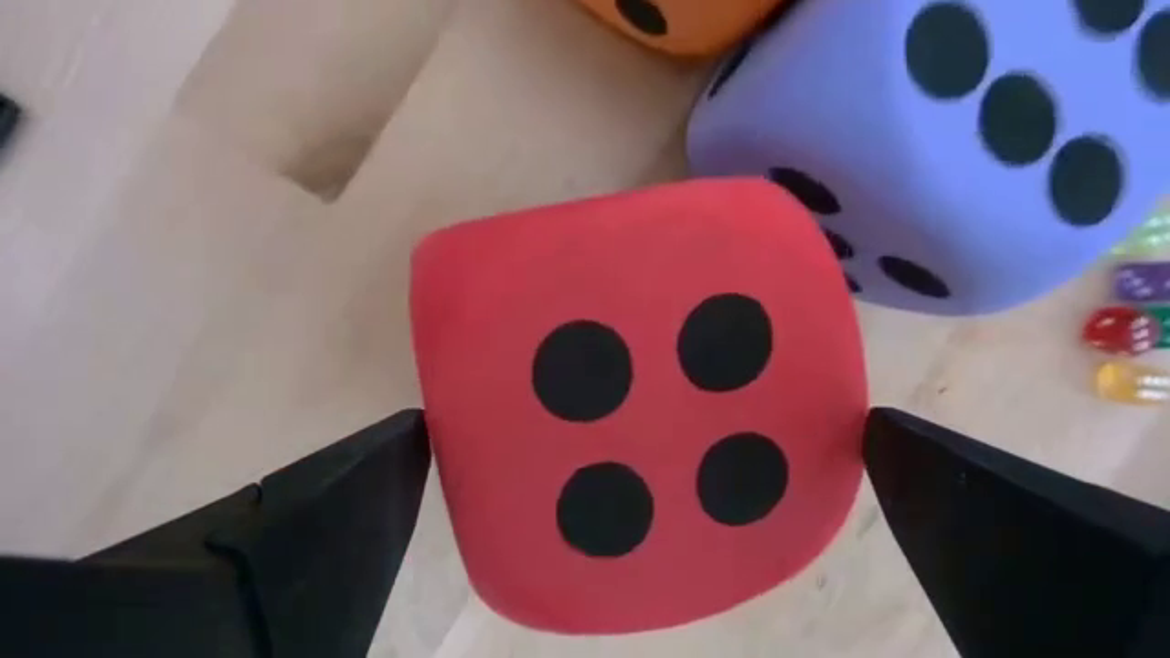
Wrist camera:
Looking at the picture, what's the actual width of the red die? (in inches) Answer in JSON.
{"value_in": 3.1}
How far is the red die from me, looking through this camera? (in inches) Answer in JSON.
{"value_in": 4.0}
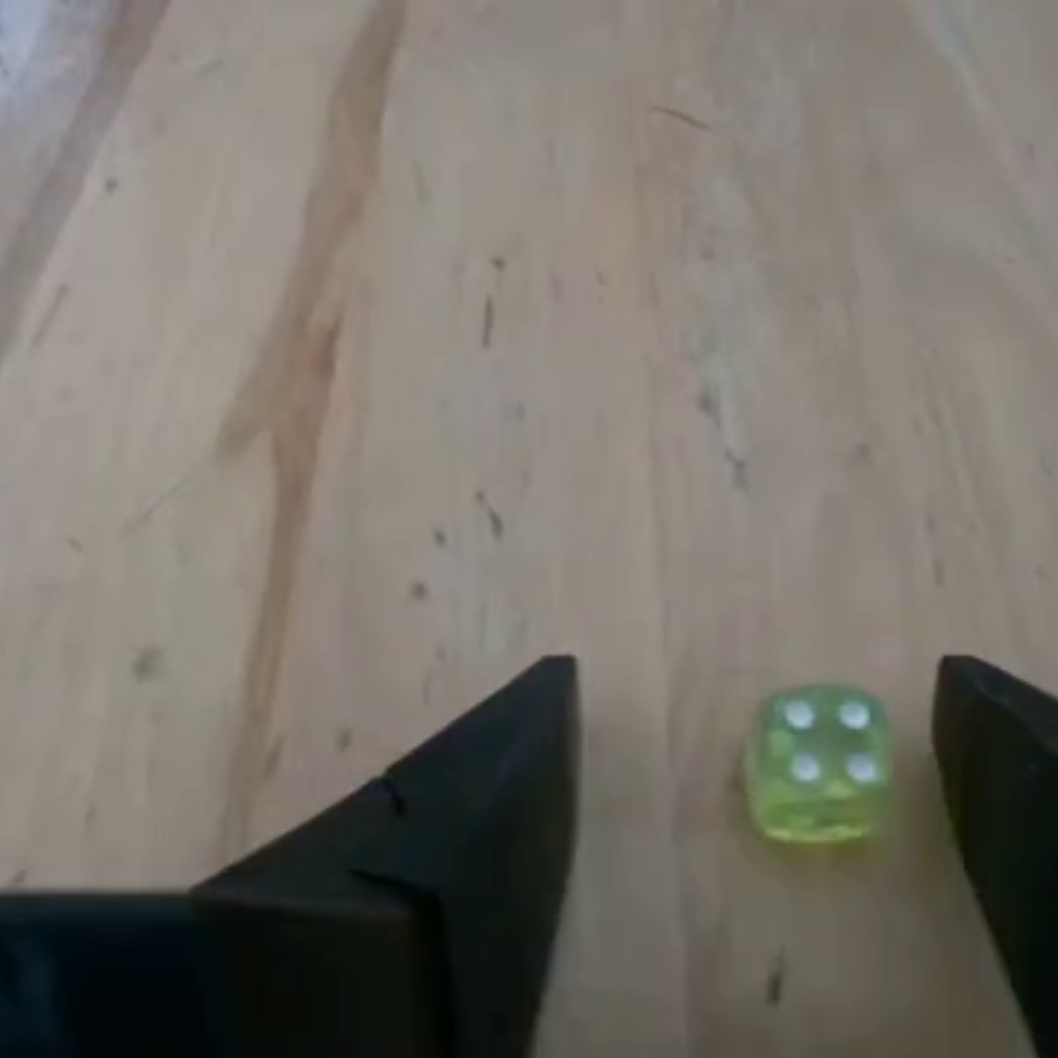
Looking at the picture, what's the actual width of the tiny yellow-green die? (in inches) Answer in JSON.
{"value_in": 0.6}
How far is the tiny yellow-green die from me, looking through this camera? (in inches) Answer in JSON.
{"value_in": 4.0}
